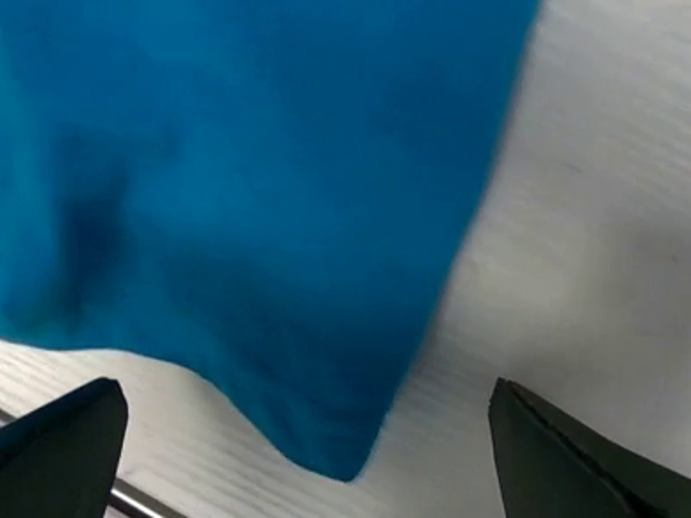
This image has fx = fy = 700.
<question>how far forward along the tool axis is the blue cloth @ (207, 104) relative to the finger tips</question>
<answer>3 cm</answer>
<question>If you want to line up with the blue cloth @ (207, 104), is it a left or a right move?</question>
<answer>left</answer>
